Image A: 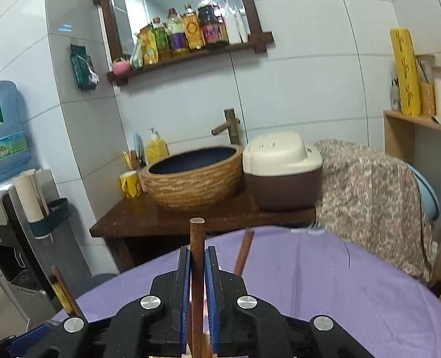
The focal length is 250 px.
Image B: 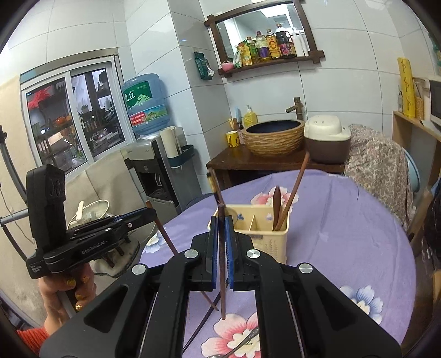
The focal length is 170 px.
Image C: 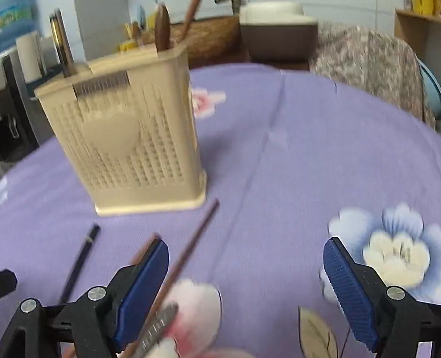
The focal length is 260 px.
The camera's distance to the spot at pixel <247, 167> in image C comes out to 31 cm.
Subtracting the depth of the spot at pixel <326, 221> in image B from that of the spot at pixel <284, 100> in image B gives 64 cm.
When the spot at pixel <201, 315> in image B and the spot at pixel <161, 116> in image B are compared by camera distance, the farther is the spot at pixel <161, 116> in image B.
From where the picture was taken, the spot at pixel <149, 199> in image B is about 120 cm away.
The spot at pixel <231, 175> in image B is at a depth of 106 cm.
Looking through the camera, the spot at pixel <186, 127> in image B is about 107 cm away.
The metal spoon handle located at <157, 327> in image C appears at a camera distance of 17 cm.
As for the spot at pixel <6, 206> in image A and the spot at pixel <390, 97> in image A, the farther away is the spot at pixel <390, 97> in image A.
